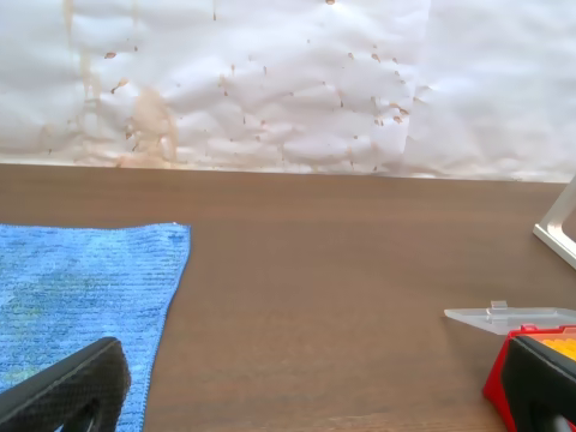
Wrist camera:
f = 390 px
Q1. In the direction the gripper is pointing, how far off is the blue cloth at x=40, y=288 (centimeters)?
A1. around 19.3cm

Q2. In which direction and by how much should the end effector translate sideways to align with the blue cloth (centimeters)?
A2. 24.9cm left

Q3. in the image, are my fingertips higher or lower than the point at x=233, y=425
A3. higher

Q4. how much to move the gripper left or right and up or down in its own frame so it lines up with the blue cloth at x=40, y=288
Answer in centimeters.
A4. 24.9cm left, then 13.6cm down

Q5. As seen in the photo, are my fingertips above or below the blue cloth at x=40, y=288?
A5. below

